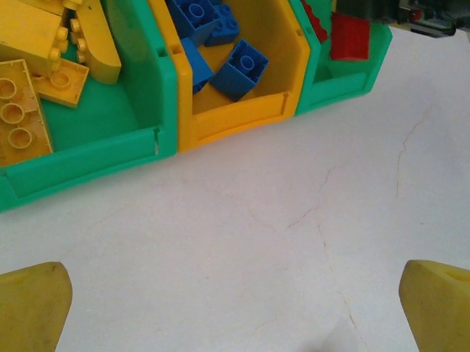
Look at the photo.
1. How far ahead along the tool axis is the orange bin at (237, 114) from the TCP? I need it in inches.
7 inches.
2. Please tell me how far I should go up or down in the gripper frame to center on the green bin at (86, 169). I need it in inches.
Down 1 inch.
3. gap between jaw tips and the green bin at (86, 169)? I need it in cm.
15 centimeters.
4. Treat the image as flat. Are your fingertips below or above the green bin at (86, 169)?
In the image, the fingertips are below the green bin at (86, 169).
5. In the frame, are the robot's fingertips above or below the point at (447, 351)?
The robot's fingertips appear above the point at (447, 351) in the frame.
